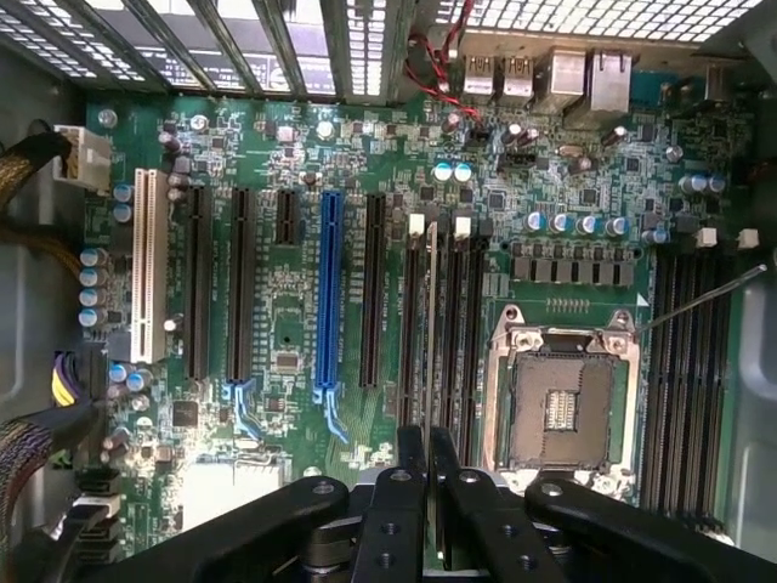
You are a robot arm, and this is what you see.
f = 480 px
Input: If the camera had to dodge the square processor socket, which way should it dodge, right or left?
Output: Left.
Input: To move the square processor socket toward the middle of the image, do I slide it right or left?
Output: Left.
